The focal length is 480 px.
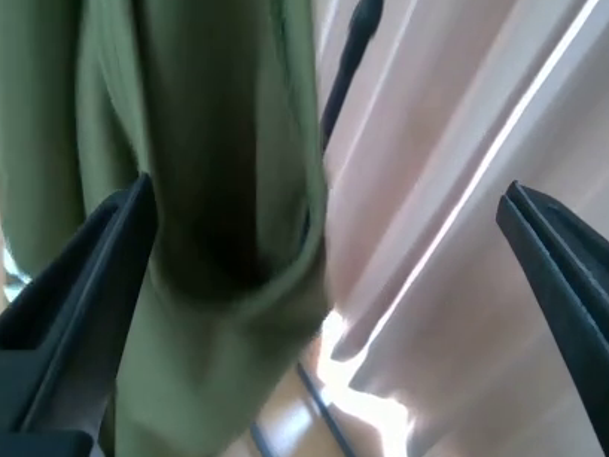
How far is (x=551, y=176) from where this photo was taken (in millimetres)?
576

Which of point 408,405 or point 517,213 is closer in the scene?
point 517,213

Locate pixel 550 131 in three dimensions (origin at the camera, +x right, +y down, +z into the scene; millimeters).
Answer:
(282, -111, 557)

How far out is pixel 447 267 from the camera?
76.3cm

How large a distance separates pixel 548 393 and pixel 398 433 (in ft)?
1.14

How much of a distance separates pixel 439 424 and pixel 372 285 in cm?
30.6

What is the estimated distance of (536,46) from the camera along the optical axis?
536mm

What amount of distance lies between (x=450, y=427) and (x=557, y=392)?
0.28m

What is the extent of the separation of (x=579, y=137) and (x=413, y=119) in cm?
21.4

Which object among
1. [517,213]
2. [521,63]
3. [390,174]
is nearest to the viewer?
[517,213]

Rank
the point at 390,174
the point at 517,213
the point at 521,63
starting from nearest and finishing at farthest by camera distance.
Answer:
the point at 517,213 → the point at 521,63 → the point at 390,174

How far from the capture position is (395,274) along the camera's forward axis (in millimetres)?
869

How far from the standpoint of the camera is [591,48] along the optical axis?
49.1cm

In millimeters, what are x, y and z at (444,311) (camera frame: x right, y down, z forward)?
(231, 138, 810)

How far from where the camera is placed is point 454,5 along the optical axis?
1.835ft

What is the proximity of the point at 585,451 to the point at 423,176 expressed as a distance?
463mm

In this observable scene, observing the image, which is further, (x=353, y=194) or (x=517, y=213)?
(x=353, y=194)

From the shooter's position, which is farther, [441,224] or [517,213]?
[441,224]

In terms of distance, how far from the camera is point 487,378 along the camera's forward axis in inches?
31.29

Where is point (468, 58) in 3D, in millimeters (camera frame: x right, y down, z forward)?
(191, -199, 564)

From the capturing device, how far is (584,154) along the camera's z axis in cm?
53.9

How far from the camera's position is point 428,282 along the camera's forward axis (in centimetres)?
81.2

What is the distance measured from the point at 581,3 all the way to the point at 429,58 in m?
0.18
